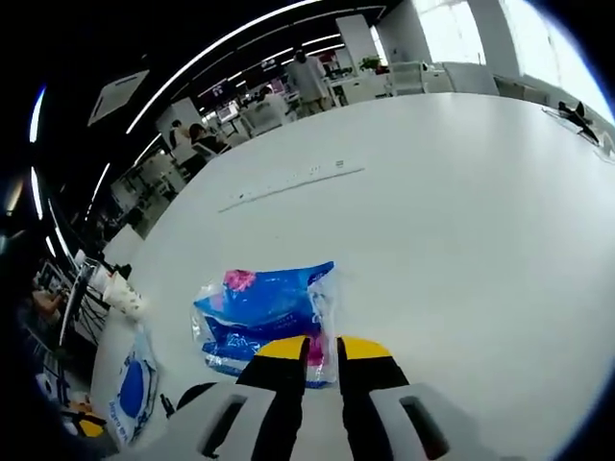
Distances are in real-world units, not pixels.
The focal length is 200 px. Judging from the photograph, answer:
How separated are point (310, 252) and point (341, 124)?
473 mm

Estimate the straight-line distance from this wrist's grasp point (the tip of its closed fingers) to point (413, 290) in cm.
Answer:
7.1

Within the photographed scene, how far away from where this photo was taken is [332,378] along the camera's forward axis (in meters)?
0.121

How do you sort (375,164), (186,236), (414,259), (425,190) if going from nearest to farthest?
(414,259) → (425,190) → (375,164) → (186,236)

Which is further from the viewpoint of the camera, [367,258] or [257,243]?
[257,243]

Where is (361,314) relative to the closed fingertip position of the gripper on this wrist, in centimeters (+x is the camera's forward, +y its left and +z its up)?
(2.3, -2.4, -0.3)

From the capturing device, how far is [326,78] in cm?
193.2

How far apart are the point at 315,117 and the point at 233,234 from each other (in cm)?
65.7

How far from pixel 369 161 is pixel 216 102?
3.501m

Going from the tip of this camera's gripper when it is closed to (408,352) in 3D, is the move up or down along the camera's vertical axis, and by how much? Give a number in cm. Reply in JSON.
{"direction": "down", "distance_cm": 2.4}

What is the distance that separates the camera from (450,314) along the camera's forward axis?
0.399ft

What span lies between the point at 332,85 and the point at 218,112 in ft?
6.308

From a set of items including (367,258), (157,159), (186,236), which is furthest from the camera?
(157,159)

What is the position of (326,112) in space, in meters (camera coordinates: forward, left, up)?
(0.732, -0.038, 0.537)

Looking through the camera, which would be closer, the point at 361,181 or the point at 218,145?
the point at 361,181

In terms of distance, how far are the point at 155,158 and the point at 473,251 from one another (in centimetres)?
516.5

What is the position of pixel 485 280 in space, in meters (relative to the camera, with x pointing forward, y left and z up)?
(0.123, -0.139, -0.033)

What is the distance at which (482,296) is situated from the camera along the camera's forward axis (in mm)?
117

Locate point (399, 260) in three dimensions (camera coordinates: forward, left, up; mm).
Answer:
(172, -74, -18)

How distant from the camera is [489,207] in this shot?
16.4 cm

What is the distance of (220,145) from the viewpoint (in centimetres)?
223.3

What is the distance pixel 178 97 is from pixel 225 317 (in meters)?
5.192

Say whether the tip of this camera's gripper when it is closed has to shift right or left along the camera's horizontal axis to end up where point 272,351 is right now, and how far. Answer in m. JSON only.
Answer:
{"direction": "left", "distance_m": 0.030}

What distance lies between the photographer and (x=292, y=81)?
193.4cm

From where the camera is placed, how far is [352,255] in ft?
0.637

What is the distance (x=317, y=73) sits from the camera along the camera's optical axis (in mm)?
1805

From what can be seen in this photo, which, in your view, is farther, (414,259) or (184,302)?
(184,302)
